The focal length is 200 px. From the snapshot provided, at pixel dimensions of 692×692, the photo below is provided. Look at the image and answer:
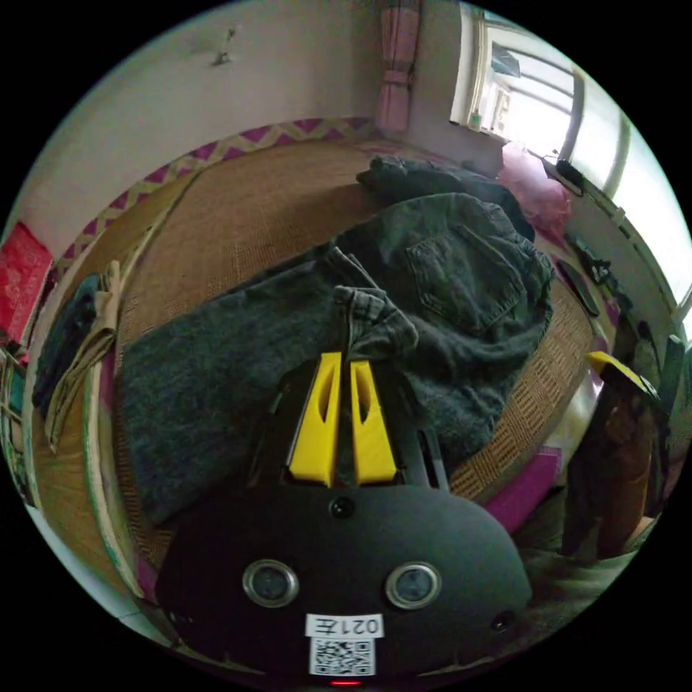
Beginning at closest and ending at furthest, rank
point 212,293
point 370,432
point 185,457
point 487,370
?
point 370,432, point 185,457, point 487,370, point 212,293

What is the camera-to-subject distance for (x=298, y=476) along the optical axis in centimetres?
6.0

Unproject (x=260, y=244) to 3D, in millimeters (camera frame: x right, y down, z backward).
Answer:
(-146, -173, -283)

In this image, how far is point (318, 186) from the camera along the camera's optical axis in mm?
412

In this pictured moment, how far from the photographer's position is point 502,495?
0.444 feet

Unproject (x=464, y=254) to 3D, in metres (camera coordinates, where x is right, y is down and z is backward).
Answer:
(0.153, -0.132, -0.230)

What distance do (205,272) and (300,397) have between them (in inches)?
11.81

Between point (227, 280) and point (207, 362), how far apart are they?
134mm

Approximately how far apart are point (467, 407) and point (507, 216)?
0.399 m

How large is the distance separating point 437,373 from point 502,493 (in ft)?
0.473

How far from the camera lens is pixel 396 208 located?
23.6cm

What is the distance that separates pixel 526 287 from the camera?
221 mm

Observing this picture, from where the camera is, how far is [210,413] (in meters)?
0.155

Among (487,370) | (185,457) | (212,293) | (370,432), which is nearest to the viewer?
(370,432)

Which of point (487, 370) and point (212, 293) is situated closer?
point (487, 370)

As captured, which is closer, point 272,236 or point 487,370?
point 487,370

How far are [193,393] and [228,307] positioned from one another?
10.5cm

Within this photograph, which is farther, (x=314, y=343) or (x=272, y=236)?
(x=272, y=236)

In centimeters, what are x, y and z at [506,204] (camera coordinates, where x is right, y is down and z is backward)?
(33.0, -31.2, -28.3)

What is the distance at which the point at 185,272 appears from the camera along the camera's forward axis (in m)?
0.260

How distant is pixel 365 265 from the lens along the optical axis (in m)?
0.224

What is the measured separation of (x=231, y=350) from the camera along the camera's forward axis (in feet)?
0.599

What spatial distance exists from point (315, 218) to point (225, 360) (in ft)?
0.964
